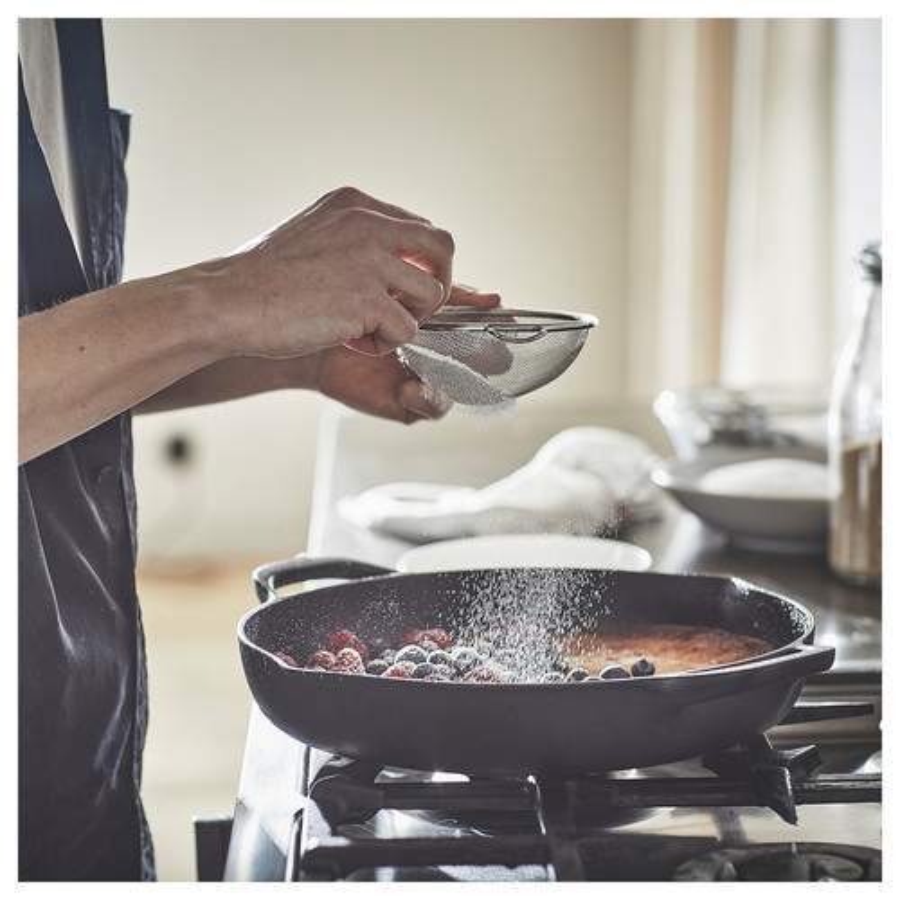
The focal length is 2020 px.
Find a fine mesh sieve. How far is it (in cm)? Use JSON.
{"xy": [494, 351], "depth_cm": 113.3}
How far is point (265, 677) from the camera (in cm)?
101.0
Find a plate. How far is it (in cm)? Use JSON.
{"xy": [524, 553], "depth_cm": 142.0}
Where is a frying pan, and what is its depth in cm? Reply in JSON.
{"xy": [519, 708], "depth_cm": 97.0}
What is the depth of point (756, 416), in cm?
176.9
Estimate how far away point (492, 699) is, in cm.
97.0
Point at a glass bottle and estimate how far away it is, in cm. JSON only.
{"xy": [857, 438], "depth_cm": 136.5}
